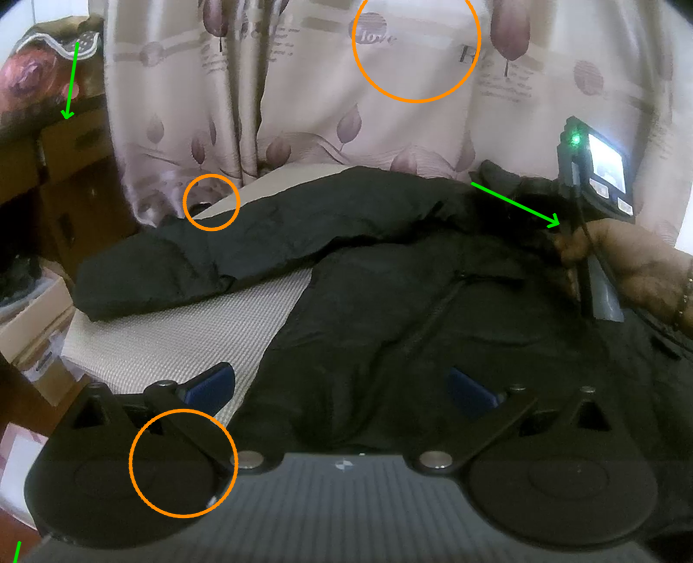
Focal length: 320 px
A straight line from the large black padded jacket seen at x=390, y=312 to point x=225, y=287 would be 141 mm long.
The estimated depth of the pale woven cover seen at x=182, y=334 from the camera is 229 mm.
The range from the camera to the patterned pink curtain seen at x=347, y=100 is 580 mm.
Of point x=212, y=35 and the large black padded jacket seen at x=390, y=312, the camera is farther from point x=212, y=35.
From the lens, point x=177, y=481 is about 49 mm away.
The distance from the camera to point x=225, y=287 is 268 mm.
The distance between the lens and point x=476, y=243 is 367 mm.
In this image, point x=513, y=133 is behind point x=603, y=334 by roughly 280 mm.
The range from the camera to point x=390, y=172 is 422 mm.
